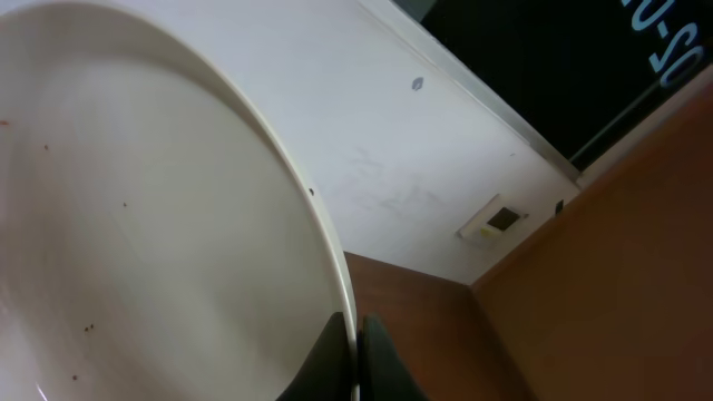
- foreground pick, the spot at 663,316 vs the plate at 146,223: the plate at 146,223
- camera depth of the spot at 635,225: 739 millimetres
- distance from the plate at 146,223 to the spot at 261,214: 47 millimetres
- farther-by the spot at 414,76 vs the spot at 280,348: 392 millimetres
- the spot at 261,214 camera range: 108 millimetres
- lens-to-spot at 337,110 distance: 505 millimetres
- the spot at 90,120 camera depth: 125 millimetres
